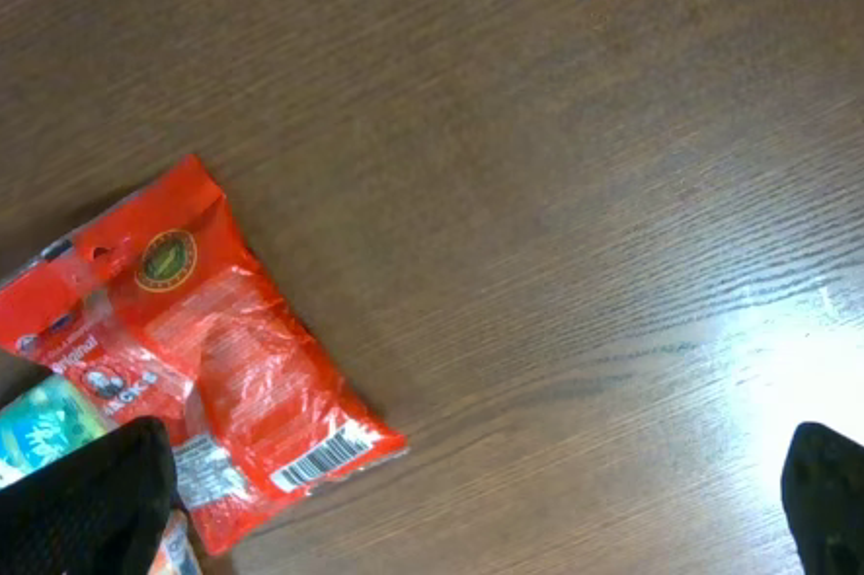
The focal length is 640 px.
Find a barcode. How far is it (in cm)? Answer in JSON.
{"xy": [346, 447], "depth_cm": 28.5}
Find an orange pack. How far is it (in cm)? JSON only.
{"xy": [145, 308], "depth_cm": 26.6}
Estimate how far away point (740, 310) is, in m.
0.307
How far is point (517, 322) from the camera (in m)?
0.305
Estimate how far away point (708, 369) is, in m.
0.313
